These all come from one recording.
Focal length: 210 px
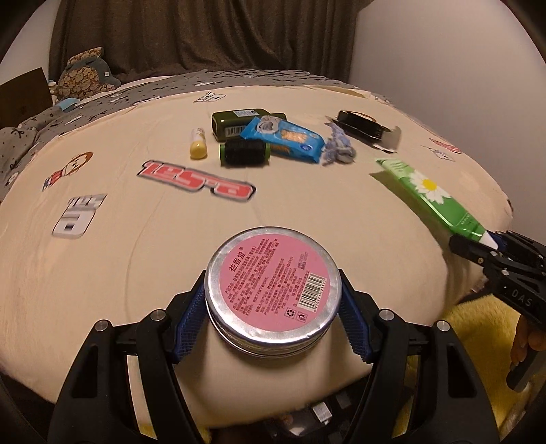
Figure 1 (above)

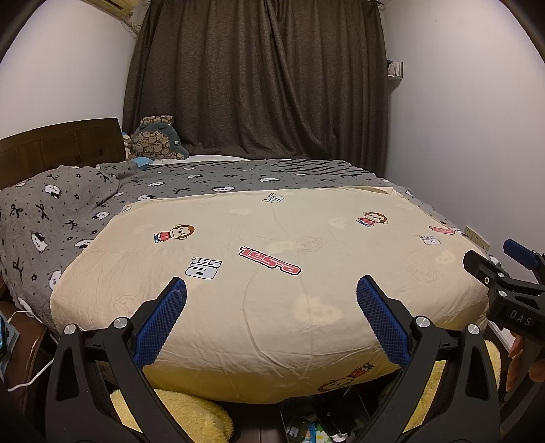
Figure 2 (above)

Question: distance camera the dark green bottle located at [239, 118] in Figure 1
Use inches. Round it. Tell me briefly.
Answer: Roughly 10 in.

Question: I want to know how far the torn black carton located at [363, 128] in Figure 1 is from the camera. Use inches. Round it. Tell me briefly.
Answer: Looks like 12 in.

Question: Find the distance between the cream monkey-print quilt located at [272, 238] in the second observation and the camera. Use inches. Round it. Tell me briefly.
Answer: Close to 20 in.

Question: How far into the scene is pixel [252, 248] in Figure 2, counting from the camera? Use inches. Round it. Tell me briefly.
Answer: Maybe 19 in.

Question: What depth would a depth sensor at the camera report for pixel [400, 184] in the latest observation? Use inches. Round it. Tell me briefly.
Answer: Close to 71 in.

